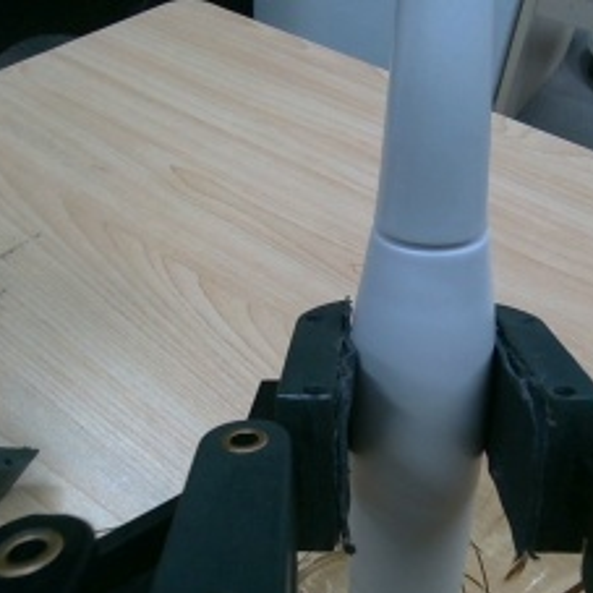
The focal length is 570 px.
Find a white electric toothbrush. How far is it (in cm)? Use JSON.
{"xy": [424, 312], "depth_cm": 8.2}
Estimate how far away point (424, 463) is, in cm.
9.1
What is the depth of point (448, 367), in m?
0.085
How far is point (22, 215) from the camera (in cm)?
28.6
